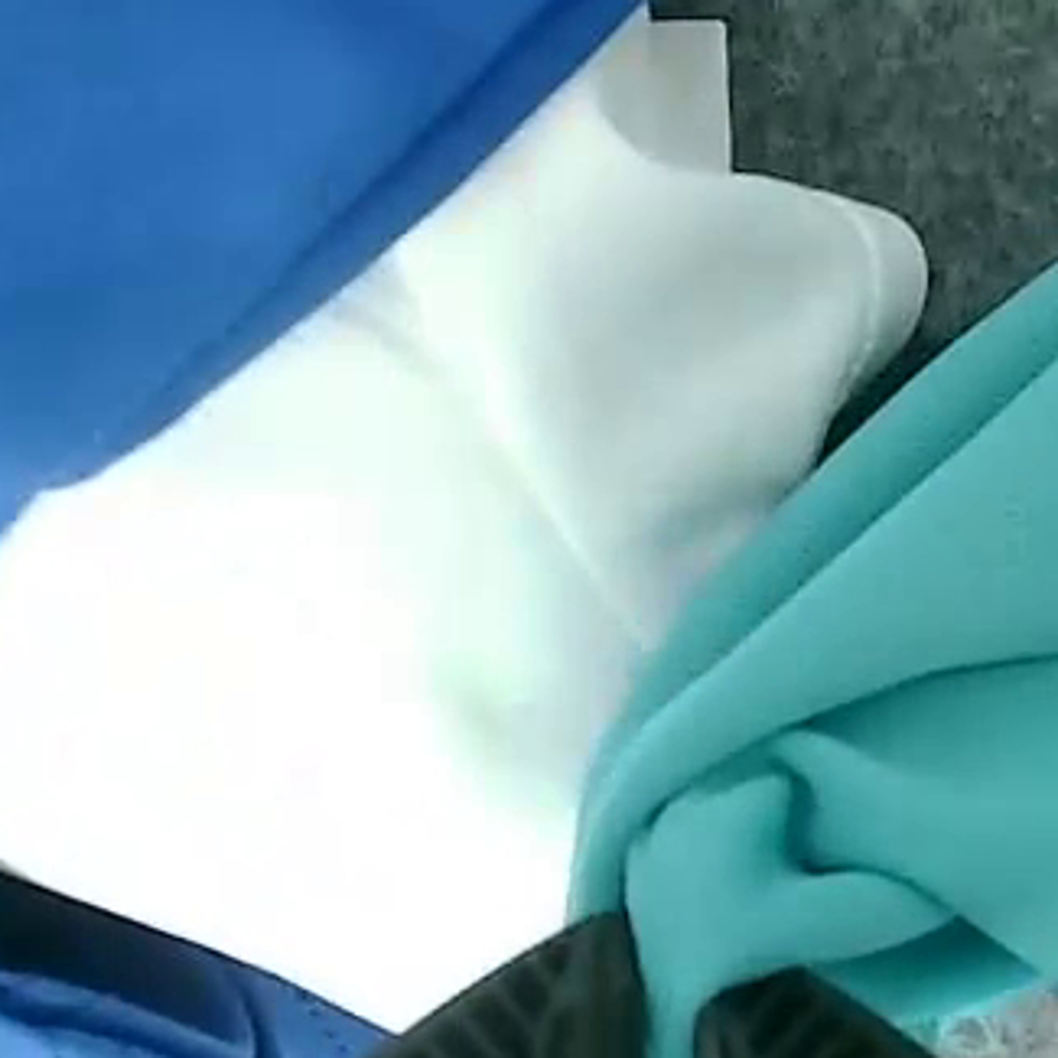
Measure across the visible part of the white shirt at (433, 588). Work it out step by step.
Real span: about 10.7 cm
Opposite edges: (94, 902), (852, 202)
Span in pixels = sqrt((852 - 94)^2 + (902 - 202)^2) = 1032 px
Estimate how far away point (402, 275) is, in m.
0.128
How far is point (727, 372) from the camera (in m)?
0.149
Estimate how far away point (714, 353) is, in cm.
14.8
